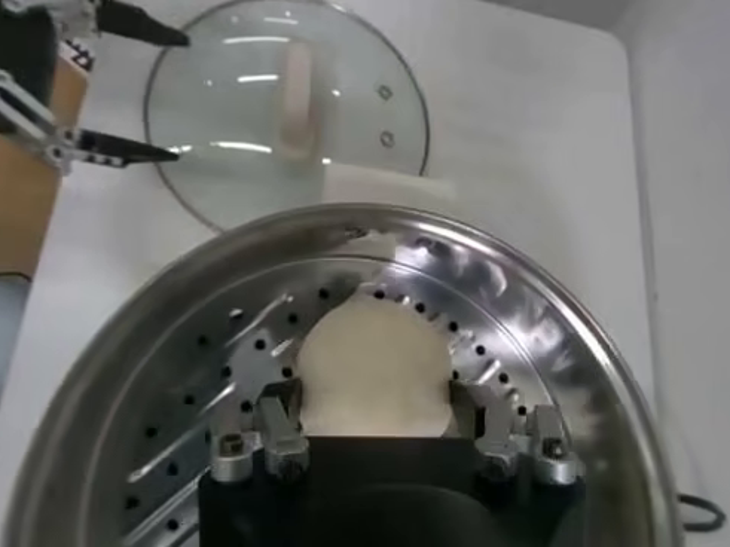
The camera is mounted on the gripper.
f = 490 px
Find the distance between the spot at [538, 128] and the camera. [centimetres] Leave out the unit. 54.4
How far is the steamer at [214, 350] from me, looking through this camera? [centimetres] Leave out the unit. 26.4
depth of the spot at [647, 391] relative to the spot at [52, 387], how much more
[centimetres] Leave out the unit. 10.2
